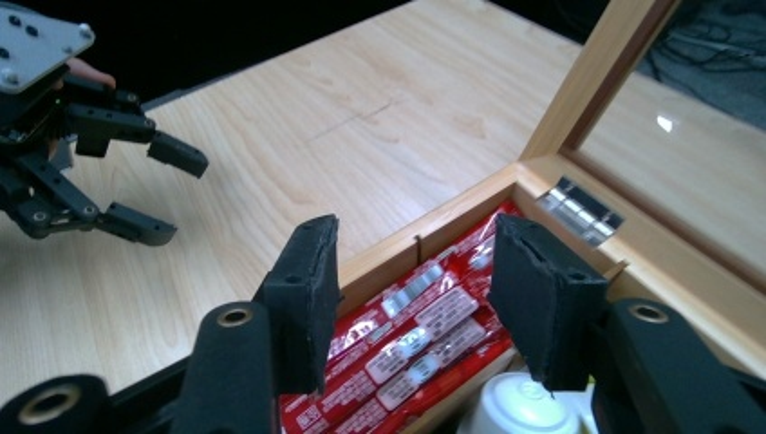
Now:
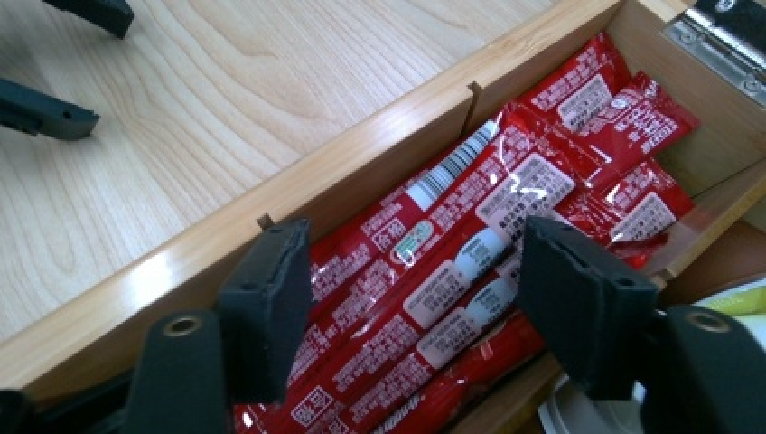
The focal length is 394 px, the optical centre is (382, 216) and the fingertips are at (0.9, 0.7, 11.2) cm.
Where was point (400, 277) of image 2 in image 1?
[368, 350]
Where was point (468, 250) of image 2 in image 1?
[407, 338]
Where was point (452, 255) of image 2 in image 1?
[397, 339]
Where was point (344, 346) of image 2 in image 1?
[331, 384]
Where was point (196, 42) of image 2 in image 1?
[265, 195]
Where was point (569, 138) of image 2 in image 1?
[479, 274]
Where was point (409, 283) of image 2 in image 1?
[371, 352]
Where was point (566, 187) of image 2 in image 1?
[471, 306]
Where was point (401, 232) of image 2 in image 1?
[376, 327]
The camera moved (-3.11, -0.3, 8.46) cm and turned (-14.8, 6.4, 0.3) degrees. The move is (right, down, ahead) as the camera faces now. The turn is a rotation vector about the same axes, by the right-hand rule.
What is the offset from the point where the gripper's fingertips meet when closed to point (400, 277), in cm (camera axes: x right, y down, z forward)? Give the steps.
Same point in image 1: (368, 350)
Lens distortion: small
Without the rotation = (368, 350) rotated by (14.8, -6.4, -0.3) degrees = (326, 244)
Parallax in x = 326 - 400 = -74 px
Pixels from centre = 326 - 382 = -56 px
Depth = (focal length × move right - pixels from centre × move ahead) / parallax = (394 × (-3.11) - (-56) × 8.46) / (-74) = (-1225.34 - (-473.76)) / (-74) = -751.58 / (-74) = 10.2 cm
Right of the camera = (x - centre x) × depth / focal length = (400 - 382) × 10.2 / 394 = 0.5 cm
Down from the camera = (y - centre y) × depth / focal length = (277 - 216) × 10.2 / 394 = 1.6 cm
From the fingertips = (right, down, depth) - fingertips = (0.5, 1.6, 10.2) - (0.9, 0.7, 11.2) = (-0.4, 0.9, -1.0) cm
Between the fingers? yes
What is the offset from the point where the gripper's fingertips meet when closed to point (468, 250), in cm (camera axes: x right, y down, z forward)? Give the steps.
Same point in image 1: (407, 338)
Lens distortion: small
Without the rotation = (407, 338) rotated by (14.8, -6.4, -0.3) degrees = (363, 232)
Parallax in x = 363 - 468 = -105 px
Pixels from centre = 363 - 382 = -19 px
Depth = (focal length × move right - pixels from centre × move ahead) / parallax = (394 × (-3.11) - (-19) × 8.46) / (-105) = (-1225.34 - (-160.74)) / (-105) = -1064.6 / (-105) = 10.1 cm
Right of the camera = (x - centre x) × depth / focal length = (468 - 382) × 10.1 / 394 = 2.2 cm
Down from the camera = (y - centre y) × depth / focal length = (250 - 216) × 10.1 / 394 = 0.9 cm
From the fingertips = (right, down, depth) - fingertips = (2.2, 0.9, 10.1) - (0.9, 0.7, 11.2) = (1.3, 0.2, -1.1) cm
Between the fingers? yes
